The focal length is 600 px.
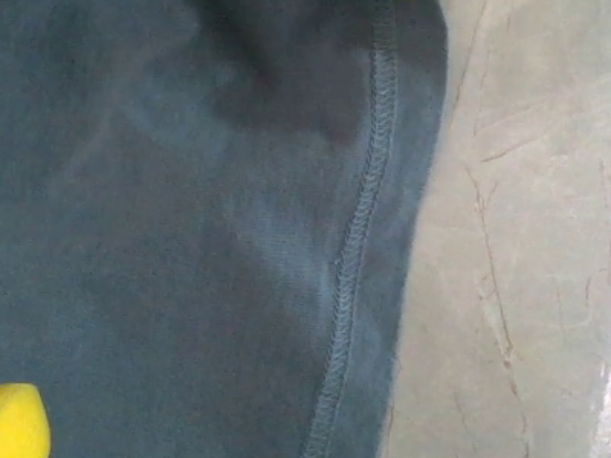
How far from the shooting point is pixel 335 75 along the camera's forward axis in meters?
0.18

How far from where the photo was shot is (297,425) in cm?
17.2

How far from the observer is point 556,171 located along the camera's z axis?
0.560 ft

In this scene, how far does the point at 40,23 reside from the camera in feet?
0.65

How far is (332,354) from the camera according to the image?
6.78 inches

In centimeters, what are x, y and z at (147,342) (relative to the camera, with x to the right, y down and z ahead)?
(-4.6, 3.3, 18.0)

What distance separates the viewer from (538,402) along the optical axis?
16.4 centimetres

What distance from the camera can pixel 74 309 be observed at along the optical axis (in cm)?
18.4

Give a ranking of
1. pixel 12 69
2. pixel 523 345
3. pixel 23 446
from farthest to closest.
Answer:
pixel 12 69, pixel 523 345, pixel 23 446

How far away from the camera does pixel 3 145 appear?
0.636 ft

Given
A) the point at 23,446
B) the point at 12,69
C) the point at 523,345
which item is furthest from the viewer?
the point at 12,69

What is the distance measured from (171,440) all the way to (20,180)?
0.09 meters

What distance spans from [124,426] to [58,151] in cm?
8.6

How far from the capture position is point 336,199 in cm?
17.7

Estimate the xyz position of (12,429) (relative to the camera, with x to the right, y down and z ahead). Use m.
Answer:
(-0.042, 0.028, 0.088)

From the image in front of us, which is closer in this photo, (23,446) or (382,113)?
(23,446)

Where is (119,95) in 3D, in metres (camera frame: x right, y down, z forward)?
(-0.059, -0.043, 0.190)

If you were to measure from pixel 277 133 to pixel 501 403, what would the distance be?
0.10 meters

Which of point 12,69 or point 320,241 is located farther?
point 12,69

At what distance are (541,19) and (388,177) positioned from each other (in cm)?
6.8

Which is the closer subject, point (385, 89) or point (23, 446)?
point (23, 446)

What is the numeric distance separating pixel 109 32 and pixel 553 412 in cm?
17.7

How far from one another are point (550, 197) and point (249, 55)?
100 mm
